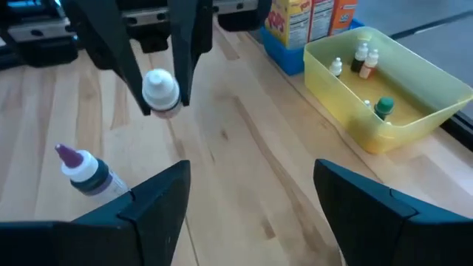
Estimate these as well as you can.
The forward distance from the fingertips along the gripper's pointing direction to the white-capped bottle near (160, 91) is 1.3 cm.
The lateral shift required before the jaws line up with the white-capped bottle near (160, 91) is 4.4 cm left.
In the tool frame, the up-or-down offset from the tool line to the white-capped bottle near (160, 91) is 3.5 cm up.
